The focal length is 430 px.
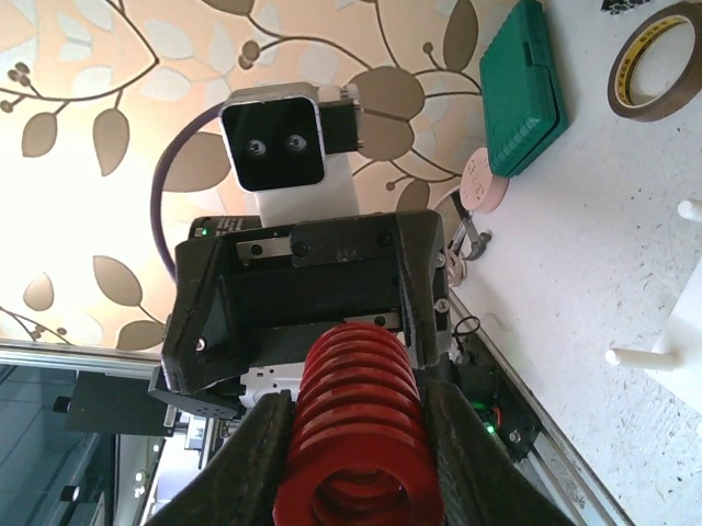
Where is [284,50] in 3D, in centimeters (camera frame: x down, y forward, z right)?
(-32.7, 65.7, -9.8)

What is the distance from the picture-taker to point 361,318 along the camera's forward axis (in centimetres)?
20.0

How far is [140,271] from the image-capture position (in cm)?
79.1

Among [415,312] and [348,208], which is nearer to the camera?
[415,312]

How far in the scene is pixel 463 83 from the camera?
71.1 centimetres

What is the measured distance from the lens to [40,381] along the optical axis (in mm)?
3963

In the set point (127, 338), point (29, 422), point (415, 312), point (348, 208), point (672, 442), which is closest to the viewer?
point (415, 312)

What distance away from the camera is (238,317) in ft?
0.674

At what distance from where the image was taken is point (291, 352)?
0.207m

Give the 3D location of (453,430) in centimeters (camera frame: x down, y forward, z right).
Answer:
(2.7, 6.9, 1.7)

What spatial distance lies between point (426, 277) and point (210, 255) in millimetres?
91

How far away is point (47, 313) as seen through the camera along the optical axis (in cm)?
81.2

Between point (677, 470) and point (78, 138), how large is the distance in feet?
2.814

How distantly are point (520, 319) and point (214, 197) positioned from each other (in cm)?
53.2

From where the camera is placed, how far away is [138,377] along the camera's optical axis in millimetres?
920

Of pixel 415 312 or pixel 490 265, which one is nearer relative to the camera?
pixel 415 312

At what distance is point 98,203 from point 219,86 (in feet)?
0.967

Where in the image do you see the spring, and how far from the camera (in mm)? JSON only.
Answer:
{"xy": [357, 429], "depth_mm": 78}
